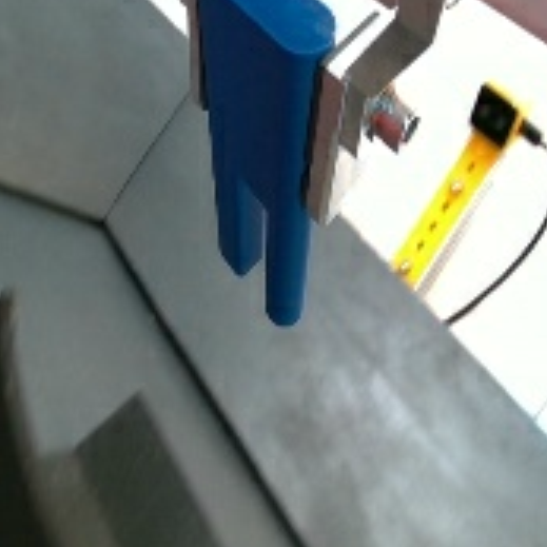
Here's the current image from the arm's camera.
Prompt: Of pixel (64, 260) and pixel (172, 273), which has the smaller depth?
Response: pixel (64, 260)

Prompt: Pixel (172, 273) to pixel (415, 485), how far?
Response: 23.7 centimeters

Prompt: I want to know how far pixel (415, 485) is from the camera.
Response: 37.3 centimeters

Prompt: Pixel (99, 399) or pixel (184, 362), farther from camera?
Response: pixel (184, 362)

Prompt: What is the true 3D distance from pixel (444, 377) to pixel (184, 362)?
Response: 21.5 centimeters

